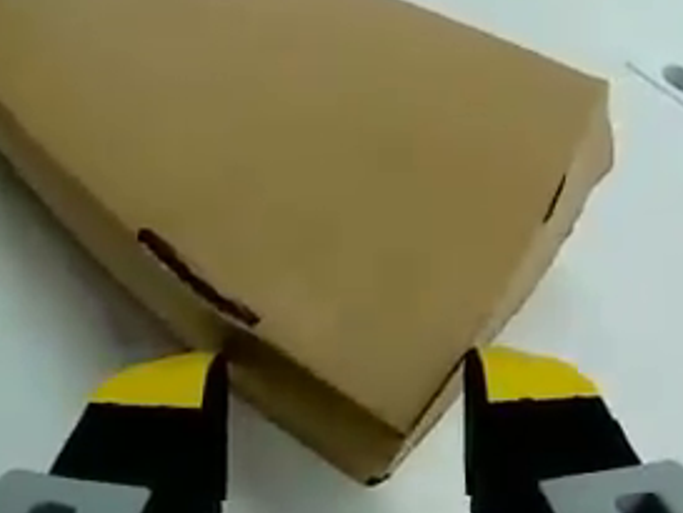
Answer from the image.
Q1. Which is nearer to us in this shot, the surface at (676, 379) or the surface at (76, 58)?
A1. the surface at (76, 58)

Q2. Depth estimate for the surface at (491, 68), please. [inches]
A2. 6.6in

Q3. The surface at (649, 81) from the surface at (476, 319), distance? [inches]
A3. 13.0in

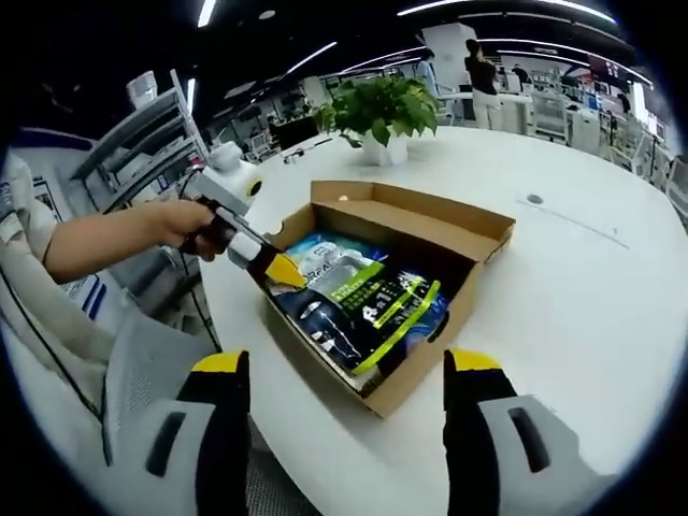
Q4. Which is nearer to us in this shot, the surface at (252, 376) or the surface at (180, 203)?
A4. the surface at (180, 203)

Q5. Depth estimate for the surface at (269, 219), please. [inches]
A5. 24.4in

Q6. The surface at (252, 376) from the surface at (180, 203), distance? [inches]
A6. 9.6in

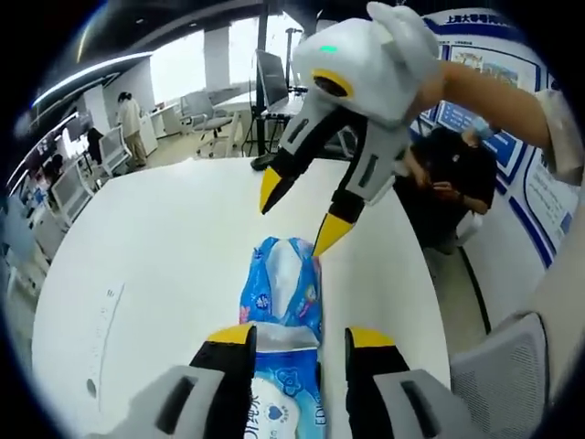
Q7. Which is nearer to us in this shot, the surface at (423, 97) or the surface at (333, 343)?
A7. the surface at (423, 97)

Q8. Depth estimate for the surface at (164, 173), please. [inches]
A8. 19.6in

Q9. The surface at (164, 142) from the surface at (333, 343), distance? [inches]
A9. 172.9in

